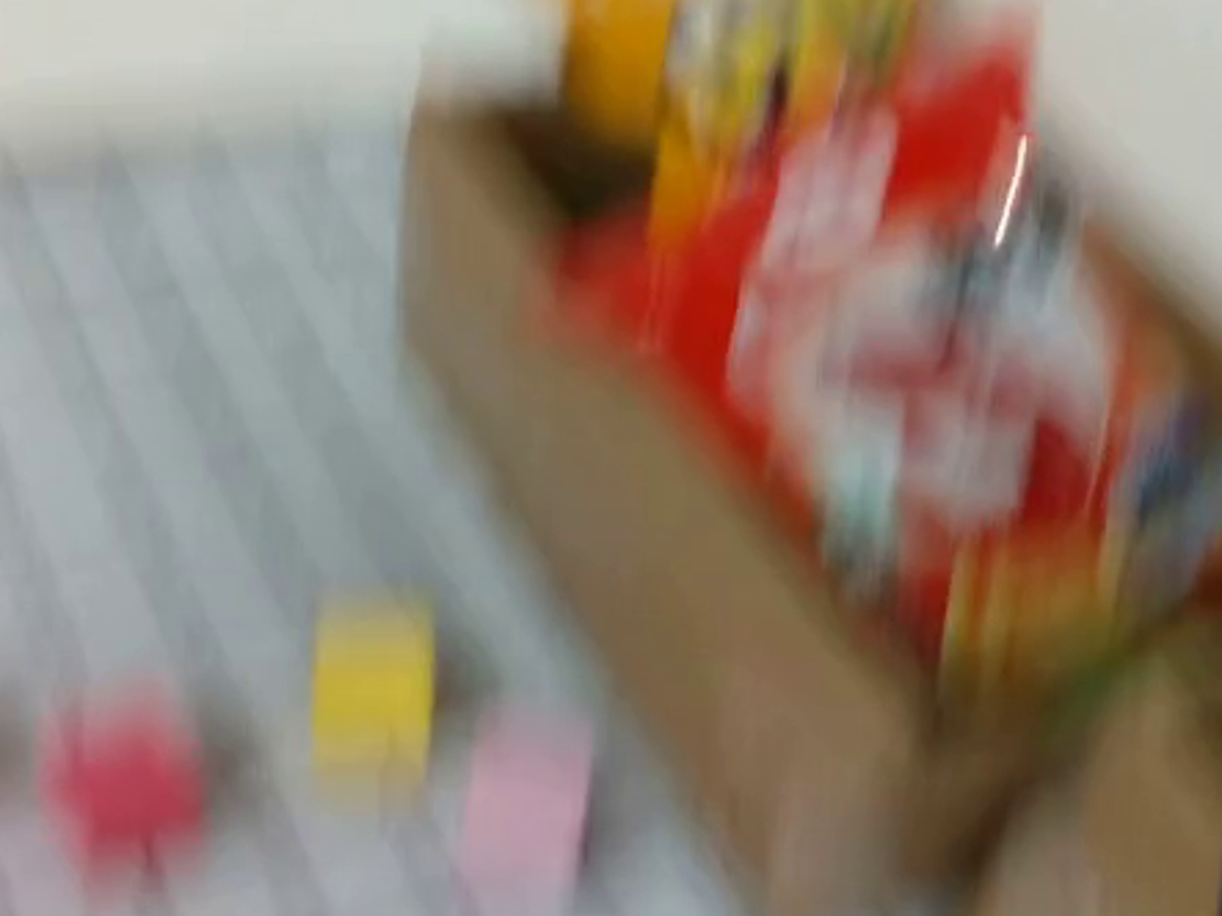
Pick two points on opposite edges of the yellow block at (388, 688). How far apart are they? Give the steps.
Real size ≈ 3.7 cm
Endpoints: (316, 685), (434, 691)
Apparent size = √((434 - 316)² + (691 - 685)²) = 118 px
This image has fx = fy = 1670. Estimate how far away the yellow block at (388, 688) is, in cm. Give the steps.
Distance = focal length × real size / apparent size = 1670 × 3.7 / 118 = 52.4 cm
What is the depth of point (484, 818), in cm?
50.4
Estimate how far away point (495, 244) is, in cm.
52.8
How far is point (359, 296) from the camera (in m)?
0.671
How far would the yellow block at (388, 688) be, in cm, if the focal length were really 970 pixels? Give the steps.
Distance = focal length × real size / apparent size = 970 × 3.7 / 118 = 30.4 cm
